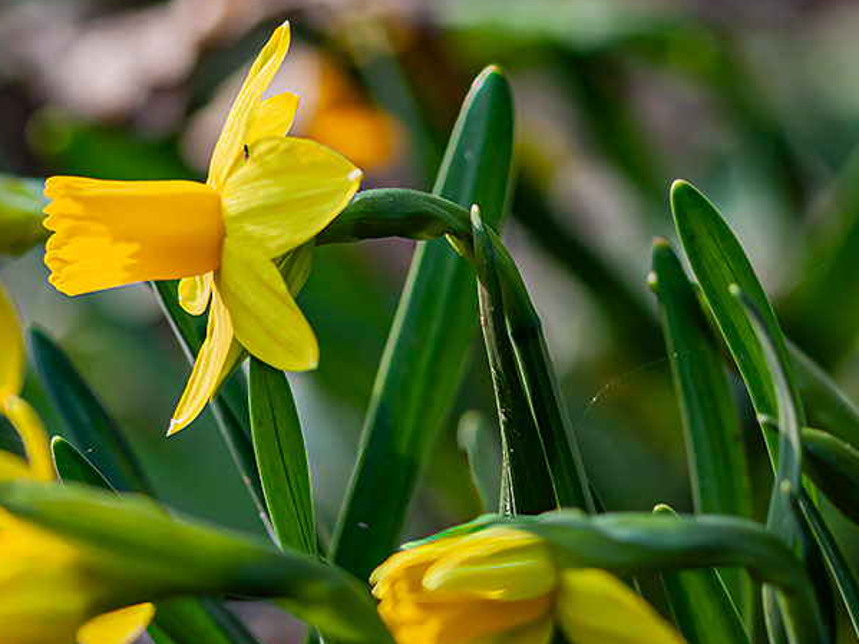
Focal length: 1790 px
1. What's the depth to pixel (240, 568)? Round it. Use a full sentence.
From the look of it, pixel (240, 568) is 16 cm from the camera.
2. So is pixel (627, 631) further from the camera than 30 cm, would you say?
Nope
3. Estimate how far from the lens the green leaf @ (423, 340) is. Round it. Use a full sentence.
The green leaf @ (423, 340) has a depth from the camera of 24 cm.
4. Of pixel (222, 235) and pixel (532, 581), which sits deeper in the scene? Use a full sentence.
Ranking pixel (222, 235) and pixel (532, 581) by depth, the farther comes out as pixel (222, 235).
